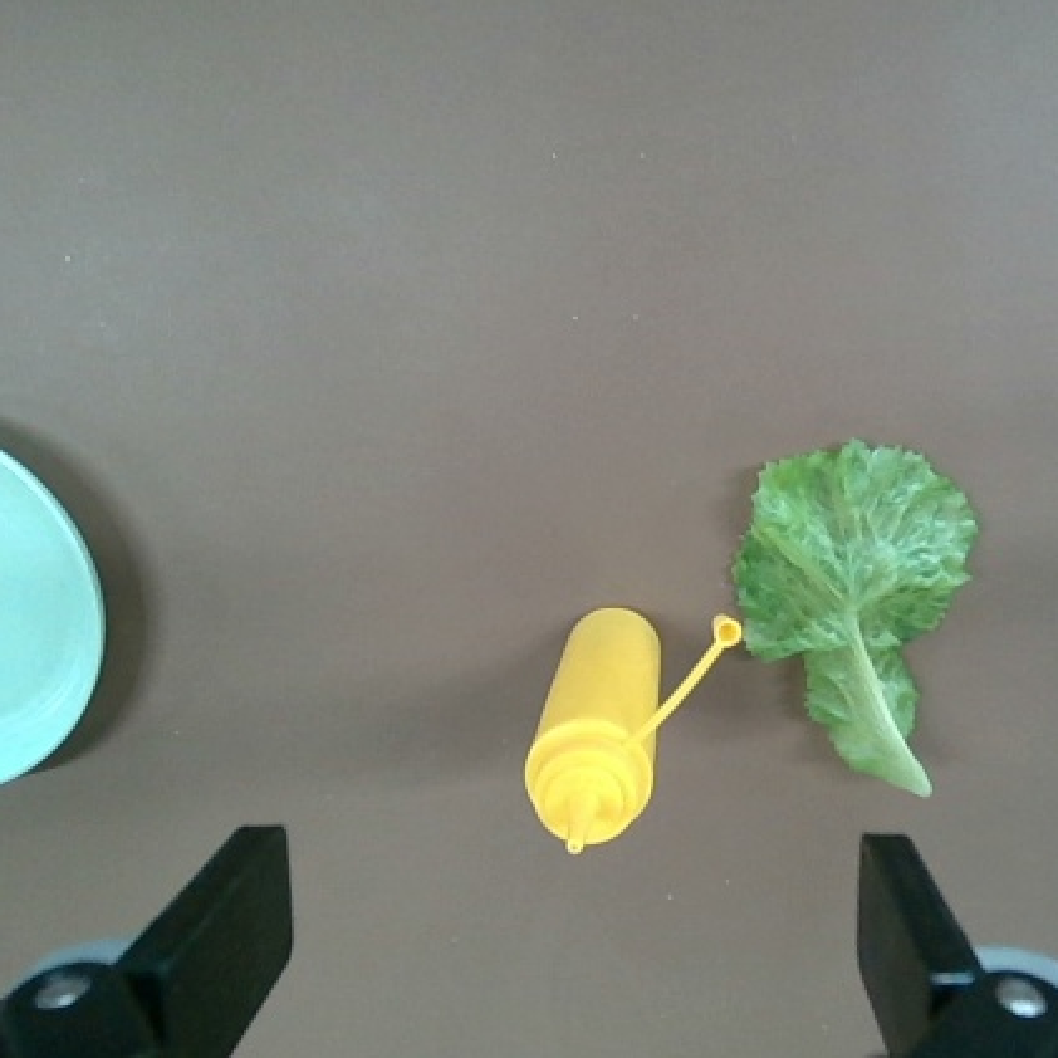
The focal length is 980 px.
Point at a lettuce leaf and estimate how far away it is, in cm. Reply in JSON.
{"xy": [855, 546], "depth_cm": 46.1}
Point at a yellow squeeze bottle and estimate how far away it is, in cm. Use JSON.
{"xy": [586, 772], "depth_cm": 34.4}
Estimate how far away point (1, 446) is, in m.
0.482
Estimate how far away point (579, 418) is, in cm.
47.0
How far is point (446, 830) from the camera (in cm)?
51.9
